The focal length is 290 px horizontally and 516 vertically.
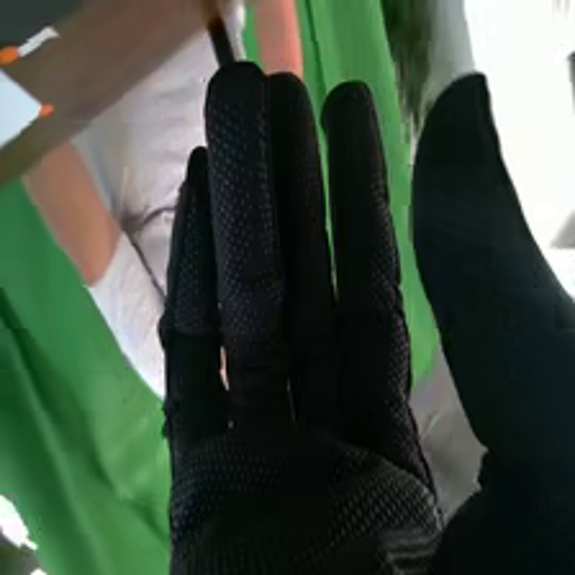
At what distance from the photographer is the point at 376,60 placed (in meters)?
1.402

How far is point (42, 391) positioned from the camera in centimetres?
111.6

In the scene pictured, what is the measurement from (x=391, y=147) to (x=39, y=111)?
144.2cm

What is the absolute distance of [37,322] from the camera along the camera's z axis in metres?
1.109

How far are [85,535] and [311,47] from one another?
151.4 centimetres

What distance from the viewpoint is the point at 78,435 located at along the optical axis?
116.2cm

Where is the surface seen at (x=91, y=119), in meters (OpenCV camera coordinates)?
(-0.228, -0.107, 0.328)

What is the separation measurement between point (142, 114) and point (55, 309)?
883 millimetres

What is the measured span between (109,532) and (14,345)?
55.0 cm

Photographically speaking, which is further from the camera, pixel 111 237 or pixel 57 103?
pixel 111 237

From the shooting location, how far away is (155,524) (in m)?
1.275

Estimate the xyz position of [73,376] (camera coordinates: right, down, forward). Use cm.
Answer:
(-87.2, 20.5, 115.3)

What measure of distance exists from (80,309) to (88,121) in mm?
1046

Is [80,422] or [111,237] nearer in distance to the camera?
[111,237]

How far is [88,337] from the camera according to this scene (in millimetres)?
1171

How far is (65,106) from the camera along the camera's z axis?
0.282 metres

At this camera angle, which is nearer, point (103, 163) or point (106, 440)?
point (103, 163)

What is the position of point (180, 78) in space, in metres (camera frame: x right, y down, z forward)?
(-0.220, -0.234, 0.580)

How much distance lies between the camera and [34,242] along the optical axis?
1.105m

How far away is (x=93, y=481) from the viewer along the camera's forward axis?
1.185 meters

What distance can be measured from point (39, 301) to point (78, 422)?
11.90 inches

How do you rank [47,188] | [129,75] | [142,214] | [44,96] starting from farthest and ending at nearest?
[142,214] → [47,188] → [129,75] → [44,96]

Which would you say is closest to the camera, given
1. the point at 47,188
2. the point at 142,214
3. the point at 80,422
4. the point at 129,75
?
the point at 129,75
